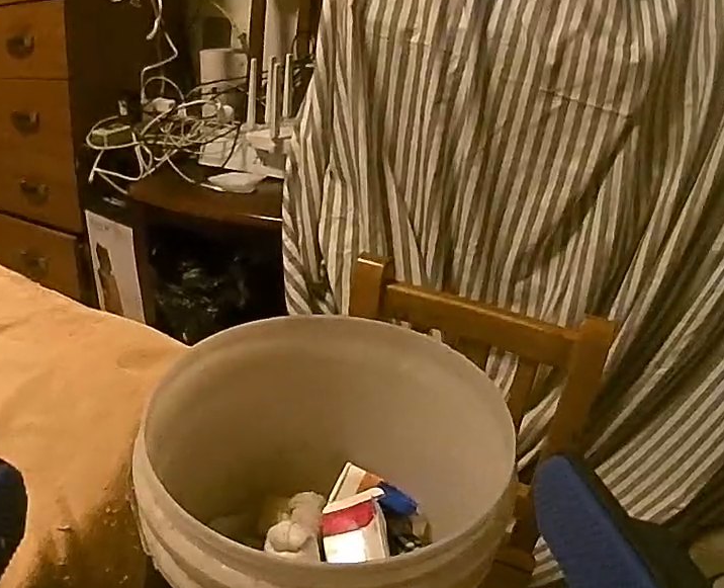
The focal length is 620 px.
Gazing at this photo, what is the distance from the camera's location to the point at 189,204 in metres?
1.093

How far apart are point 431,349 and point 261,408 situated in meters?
0.147

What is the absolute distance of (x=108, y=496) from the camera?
0.369m

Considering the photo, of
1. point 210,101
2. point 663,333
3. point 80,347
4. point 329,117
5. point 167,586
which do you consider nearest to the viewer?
point 167,586

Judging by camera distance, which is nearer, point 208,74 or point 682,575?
point 682,575

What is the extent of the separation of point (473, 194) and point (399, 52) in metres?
0.227

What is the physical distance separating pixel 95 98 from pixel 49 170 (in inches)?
8.99

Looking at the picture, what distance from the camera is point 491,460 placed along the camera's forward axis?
41.4cm

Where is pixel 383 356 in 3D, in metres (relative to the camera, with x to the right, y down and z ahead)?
(0.018, 0.051, 0.503)

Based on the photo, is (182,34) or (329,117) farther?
(182,34)

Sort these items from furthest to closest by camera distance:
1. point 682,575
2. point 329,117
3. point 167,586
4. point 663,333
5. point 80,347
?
point 329,117 > point 663,333 > point 80,347 > point 167,586 > point 682,575

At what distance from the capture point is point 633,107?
0.746 meters

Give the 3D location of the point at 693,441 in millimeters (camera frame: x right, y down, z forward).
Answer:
(504, 218, 821)

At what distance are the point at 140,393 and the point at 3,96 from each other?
1.262m

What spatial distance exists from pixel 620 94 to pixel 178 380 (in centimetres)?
66.1

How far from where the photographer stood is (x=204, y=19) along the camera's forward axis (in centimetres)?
147.7

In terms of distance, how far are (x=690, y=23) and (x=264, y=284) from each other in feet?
2.624

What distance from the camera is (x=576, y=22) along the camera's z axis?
75.1 centimetres

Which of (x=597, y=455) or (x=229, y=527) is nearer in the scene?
(x=229, y=527)

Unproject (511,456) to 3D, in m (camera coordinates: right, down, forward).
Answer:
(0.096, 0.102, 0.375)

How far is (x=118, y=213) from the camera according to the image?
49.35 inches

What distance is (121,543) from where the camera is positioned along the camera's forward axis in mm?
366

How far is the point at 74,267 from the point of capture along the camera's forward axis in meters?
1.431
